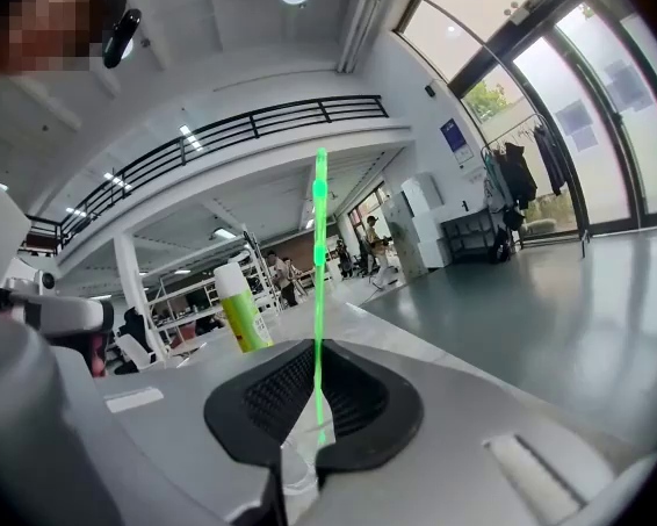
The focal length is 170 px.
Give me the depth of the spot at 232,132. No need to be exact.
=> 2.2 metres
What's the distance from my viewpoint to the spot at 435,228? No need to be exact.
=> 2.6 metres
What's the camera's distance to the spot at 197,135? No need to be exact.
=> 2.1 metres
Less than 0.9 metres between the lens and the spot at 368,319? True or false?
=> True
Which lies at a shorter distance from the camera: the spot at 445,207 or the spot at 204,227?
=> The spot at 445,207
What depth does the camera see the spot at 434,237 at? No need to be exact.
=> 2.7 metres
